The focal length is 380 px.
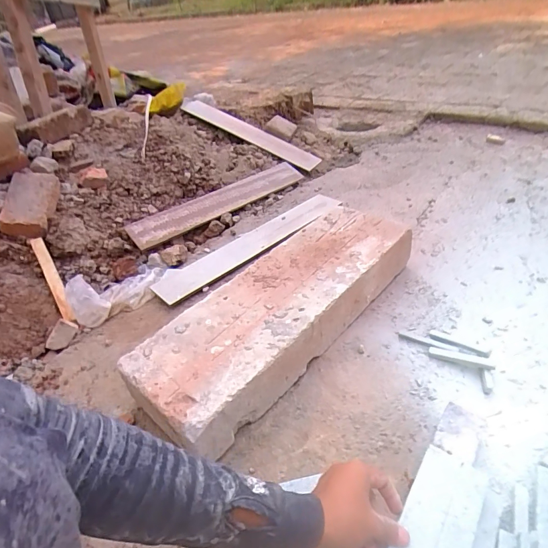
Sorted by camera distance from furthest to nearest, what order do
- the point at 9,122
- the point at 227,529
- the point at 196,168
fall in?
the point at 196,168 → the point at 9,122 → the point at 227,529

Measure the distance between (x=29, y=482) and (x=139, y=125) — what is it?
4.586ft

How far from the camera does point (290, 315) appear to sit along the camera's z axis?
2.048 ft

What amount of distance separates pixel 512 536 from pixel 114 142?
1.308m

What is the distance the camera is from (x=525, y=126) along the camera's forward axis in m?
1.446

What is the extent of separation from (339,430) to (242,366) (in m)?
0.173

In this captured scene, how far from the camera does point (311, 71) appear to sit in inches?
98.22

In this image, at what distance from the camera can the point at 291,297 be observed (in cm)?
66.1

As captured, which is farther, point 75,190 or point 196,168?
point 196,168

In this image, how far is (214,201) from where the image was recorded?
115.0 centimetres

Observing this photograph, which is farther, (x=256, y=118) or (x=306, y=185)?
(x=256, y=118)

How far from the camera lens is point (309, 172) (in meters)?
1.360

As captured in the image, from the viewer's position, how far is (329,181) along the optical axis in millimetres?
1297

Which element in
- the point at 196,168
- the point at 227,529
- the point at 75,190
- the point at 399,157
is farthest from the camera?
the point at 399,157

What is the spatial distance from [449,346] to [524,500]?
0.240 meters

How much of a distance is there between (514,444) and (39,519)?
575mm

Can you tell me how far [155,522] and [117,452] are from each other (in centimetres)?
6.6

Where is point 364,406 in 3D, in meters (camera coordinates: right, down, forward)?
(0.141, 0.205, 0.586)

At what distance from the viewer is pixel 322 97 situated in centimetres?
206.1

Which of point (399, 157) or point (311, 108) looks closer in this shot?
point (399, 157)

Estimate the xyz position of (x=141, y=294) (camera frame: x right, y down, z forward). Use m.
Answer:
(-0.309, 0.048, 0.883)

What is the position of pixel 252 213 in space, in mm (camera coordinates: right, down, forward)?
(-67, -186, 1160)

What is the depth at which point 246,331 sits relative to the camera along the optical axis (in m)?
0.608
